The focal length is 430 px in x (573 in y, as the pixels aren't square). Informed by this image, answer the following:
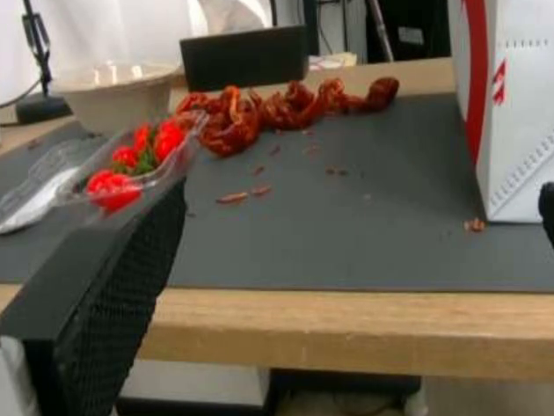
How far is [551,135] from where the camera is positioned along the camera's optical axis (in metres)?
0.268

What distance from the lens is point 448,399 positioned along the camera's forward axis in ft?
3.944

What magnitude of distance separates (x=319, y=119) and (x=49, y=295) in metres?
0.508

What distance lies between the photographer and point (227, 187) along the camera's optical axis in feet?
1.429

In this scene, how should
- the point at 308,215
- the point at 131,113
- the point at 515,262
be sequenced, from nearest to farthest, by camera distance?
the point at 515,262
the point at 308,215
the point at 131,113

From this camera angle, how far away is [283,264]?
0.310m

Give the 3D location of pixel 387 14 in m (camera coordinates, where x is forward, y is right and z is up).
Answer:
(2.665, 0.720, 0.947)

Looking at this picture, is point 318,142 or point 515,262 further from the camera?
point 318,142

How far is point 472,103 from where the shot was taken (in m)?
0.331

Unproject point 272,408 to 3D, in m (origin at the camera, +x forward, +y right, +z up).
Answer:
(1.297, -0.010, -0.444)

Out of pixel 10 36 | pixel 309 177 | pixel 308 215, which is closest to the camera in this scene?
pixel 308 215

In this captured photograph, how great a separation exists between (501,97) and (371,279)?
0.128 meters

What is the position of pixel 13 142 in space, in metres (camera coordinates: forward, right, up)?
(0.722, -0.417, 0.080)

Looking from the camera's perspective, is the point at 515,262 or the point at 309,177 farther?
the point at 309,177

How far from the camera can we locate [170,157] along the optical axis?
0.444m

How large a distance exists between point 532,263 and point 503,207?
0.147 feet

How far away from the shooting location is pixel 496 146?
11.11 inches

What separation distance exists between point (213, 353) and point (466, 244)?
0.179m

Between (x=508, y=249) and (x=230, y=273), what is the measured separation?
19.3 centimetres

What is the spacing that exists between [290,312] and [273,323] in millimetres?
12

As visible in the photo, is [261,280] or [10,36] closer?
[261,280]

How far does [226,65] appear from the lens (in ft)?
2.658

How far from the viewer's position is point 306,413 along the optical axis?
1270mm
